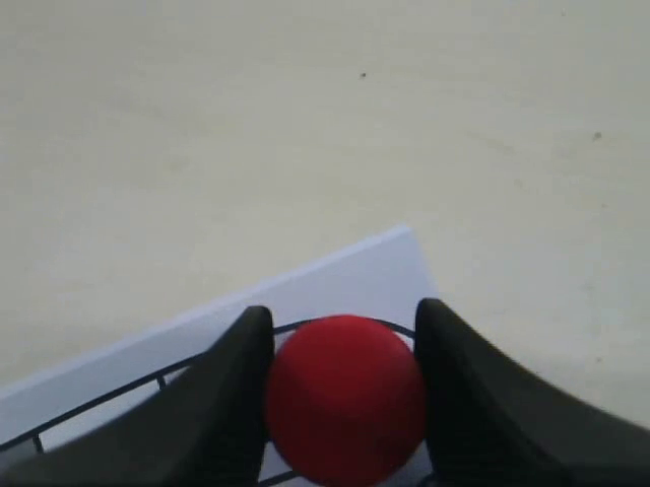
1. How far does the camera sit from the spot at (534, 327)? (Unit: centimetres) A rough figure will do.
18 centimetres
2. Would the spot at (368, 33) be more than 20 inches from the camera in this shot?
no
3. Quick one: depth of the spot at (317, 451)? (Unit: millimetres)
98 millimetres
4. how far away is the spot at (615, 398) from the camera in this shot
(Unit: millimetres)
170 millimetres
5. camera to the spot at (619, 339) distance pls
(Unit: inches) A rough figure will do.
7 inches
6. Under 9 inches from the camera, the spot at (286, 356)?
yes
